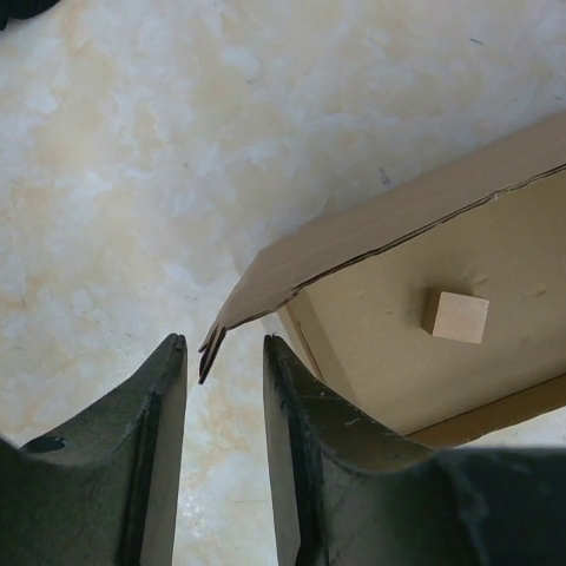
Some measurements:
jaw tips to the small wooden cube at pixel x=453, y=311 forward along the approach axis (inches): 3.3
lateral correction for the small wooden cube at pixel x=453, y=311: right
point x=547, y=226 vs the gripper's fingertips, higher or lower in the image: higher
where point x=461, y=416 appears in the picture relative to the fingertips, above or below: below
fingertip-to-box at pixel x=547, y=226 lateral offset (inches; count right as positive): +7.1
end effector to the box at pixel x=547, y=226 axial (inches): 4.9
